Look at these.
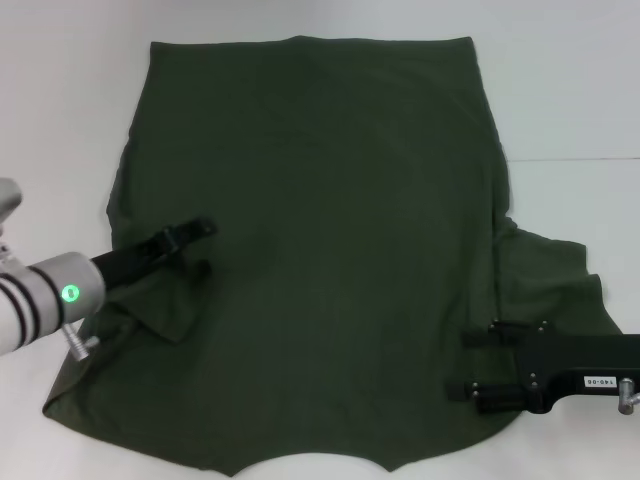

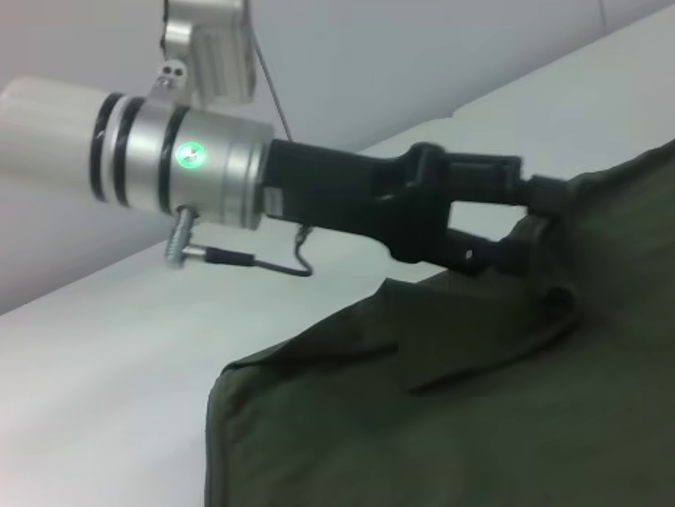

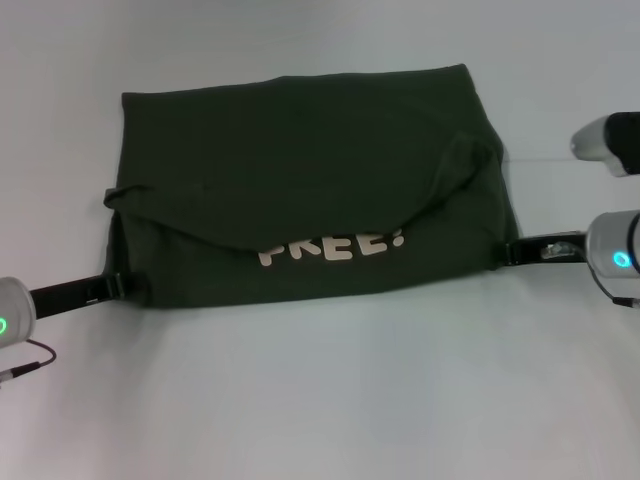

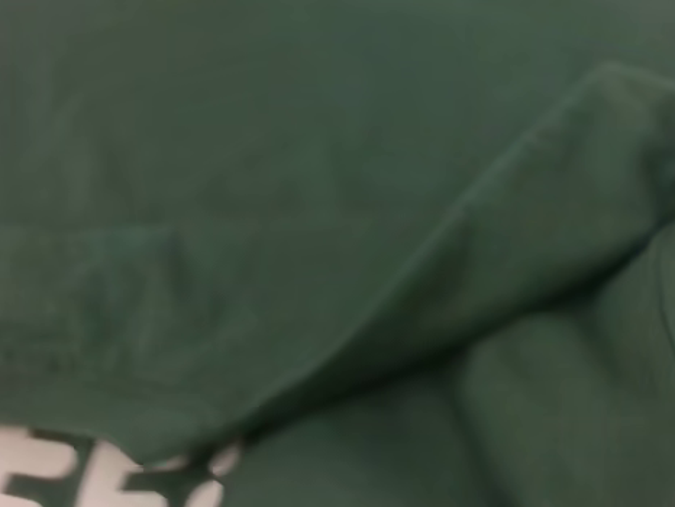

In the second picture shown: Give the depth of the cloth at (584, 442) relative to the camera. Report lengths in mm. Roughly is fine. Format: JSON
{"value_mm": 376}

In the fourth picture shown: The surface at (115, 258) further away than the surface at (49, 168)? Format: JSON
{"value": false}

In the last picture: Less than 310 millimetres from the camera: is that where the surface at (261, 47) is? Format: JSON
{"value": false}

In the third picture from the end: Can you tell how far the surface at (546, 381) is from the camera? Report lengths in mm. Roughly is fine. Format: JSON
{"value_mm": 425}

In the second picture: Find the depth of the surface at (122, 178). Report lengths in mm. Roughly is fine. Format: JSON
{"value_mm": 436}

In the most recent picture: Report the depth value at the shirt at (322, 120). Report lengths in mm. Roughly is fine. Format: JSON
{"value_mm": 370}

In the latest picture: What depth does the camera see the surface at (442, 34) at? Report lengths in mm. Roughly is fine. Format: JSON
{"value_mm": 393}

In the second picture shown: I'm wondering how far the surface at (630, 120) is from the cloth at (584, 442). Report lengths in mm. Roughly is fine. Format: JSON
{"value_mm": 413}

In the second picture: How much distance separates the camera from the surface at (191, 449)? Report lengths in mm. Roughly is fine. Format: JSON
{"value_mm": 483}

